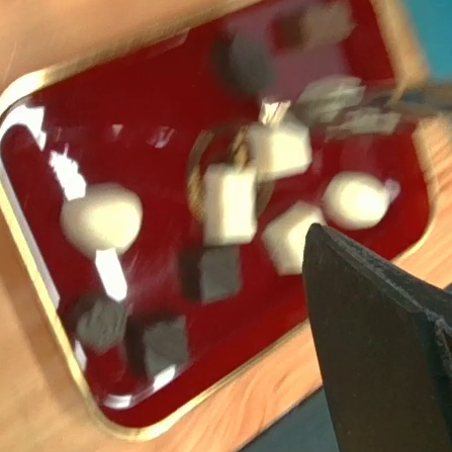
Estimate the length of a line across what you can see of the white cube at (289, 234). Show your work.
Physical span: about 3.7 cm
Edge pixels: (275, 266), (303, 204)
Apparent span = sqrt((303 - 275)^2 + (266 - 204)^2) = 68 px
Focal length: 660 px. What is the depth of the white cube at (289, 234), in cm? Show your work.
Distance from the camera = focal length * physical span / apparent span = 660 * 3.7 / 68 = 35.9 cm
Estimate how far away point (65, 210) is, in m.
0.292
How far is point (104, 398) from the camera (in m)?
0.299
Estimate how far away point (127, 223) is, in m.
0.290
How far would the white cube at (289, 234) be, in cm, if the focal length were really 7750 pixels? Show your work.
Distance from the camera = focal length * physical span / apparent span = 7750 * 3.7 / 68 = 421.7 cm
